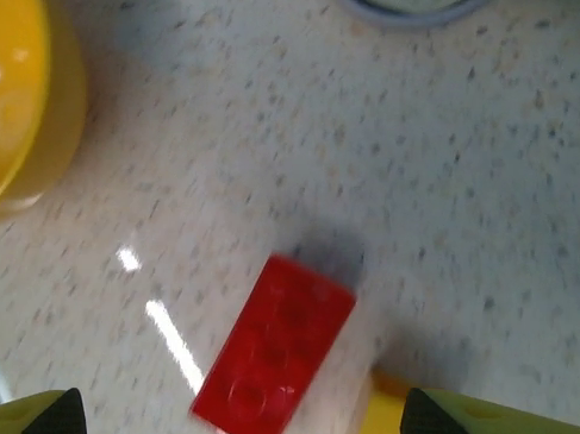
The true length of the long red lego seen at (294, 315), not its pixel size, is 62 millimetres.
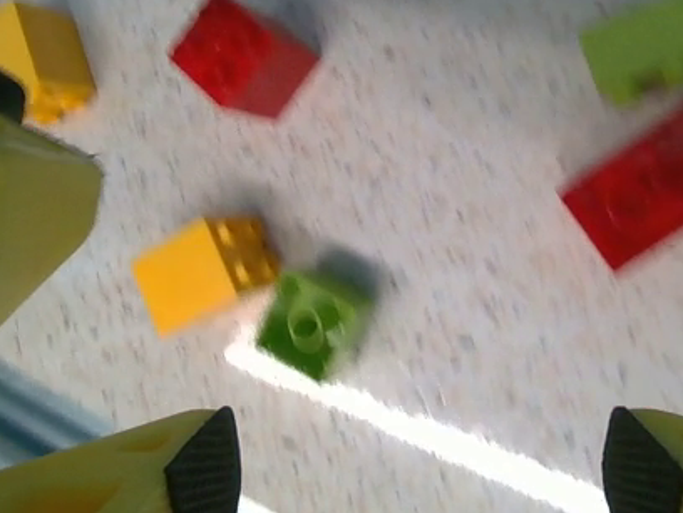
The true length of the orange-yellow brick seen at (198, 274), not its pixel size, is 48 millimetres.
